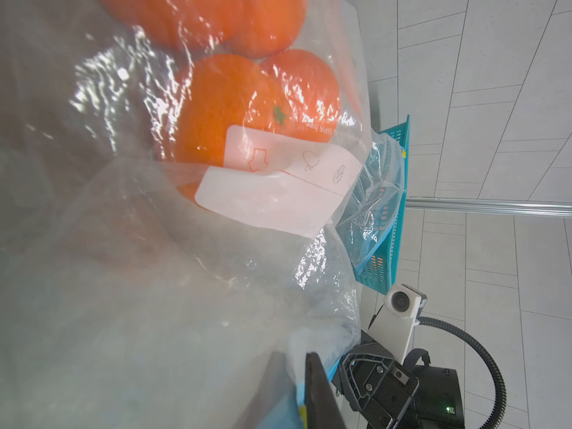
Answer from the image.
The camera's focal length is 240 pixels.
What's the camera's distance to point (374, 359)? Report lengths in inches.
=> It's about 9.6 inches away.
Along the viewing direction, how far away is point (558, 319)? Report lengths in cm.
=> Its depth is about 57.3 centimeters.
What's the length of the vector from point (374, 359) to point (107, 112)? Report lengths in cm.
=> Looks like 28.0 centimeters.
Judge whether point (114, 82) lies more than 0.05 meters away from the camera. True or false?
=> True
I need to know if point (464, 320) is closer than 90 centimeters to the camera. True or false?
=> True
